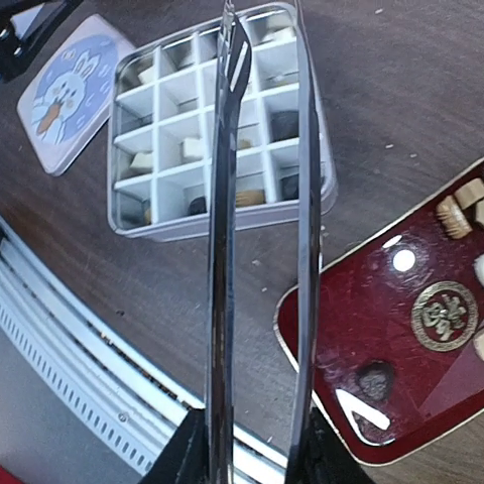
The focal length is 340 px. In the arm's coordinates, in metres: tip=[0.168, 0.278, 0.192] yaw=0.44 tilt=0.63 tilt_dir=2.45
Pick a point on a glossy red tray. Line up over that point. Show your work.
Glossy red tray: at (368, 297)
Spot straight below the gripper: (321, 339)
Offset right in the picture ≈ 0.038 m
Offset up in the picture ≈ 0.032 m
Picture right, in the arm's axes = (cos(yaw), sin(yaw)) = (cos(0.44), sin(0.44)) = (0.905, 0.426)
Picture up, in the arm's axes = (-sin(yaw), cos(yaw)) = (-0.426, 0.905)
Move = offset right · picture right + offset up · picture up = 0.038 · (0.905, 0.426) + 0.032 · (-0.426, 0.905) = (0.021, 0.045) m
Target = tip + move = (0.168, 0.278) + (0.021, 0.045) = (0.189, 0.323) m
Length of the move = √(0.021² + 0.045²) = 0.050 m
Lined up before the move (within 0.02 m)? 0.050 ≥ 0.02, so no
